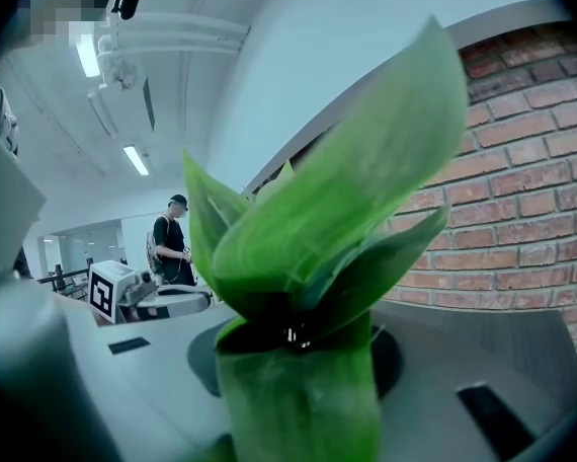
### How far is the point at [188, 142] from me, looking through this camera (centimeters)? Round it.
The depth is 257 centimeters.

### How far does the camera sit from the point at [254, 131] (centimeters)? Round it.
About 83 centimeters from the camera.

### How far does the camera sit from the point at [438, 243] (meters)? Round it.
Estimated at 0.32 meters.

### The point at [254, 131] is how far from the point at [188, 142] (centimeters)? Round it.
approx 281 centimeters

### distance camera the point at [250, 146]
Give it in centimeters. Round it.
Roughly 91 centimeters from the viewpoint.

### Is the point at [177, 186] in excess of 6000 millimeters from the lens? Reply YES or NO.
NO

